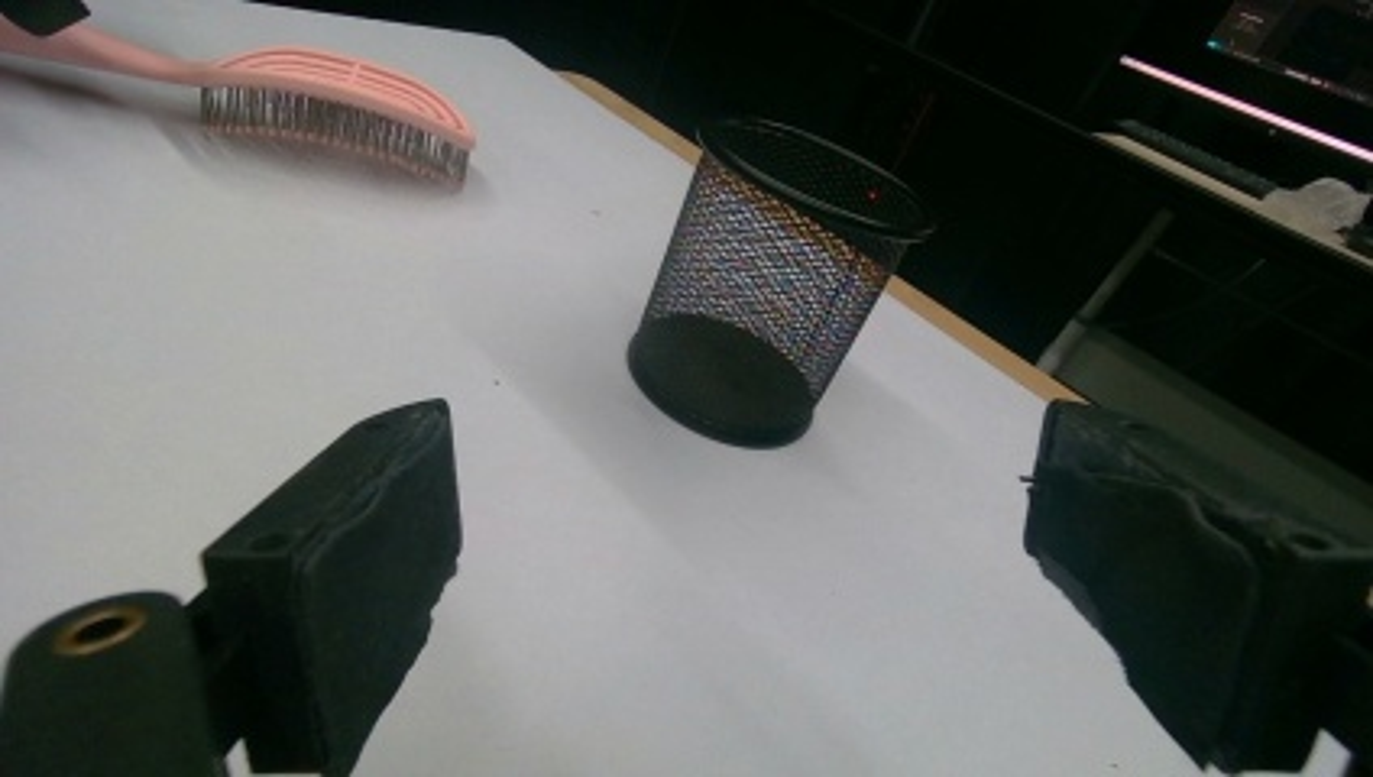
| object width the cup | 7 cm |
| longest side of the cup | 12 cm |
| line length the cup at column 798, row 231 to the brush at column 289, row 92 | 25 cm |
